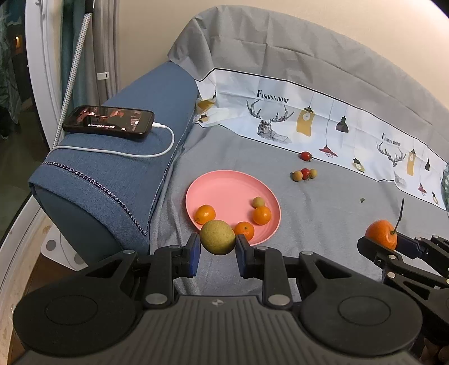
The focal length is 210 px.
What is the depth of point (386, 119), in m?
0.675
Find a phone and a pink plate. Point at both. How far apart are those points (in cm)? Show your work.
Phone: pixel (119, 122), depth ≈ 30.9 cm
Pink plate: pixel (229, 190), depth ≈ 46.9 cm
Difference across the image ≈ 22.4 cm
Depth difference = 46.9 - 30.9 = 16.0 cm
Total distance = sqrt(difference across the image^2 + depth difference^2) = sqrt(22.4^2 + 16.0^2) = 27.5 cm
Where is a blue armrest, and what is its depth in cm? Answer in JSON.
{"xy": [100, 199], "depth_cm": 23.2}
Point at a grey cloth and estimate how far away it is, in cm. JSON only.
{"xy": [325, 217], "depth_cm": 47.1}
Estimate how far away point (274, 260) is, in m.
0.090
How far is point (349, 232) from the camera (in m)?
0.446
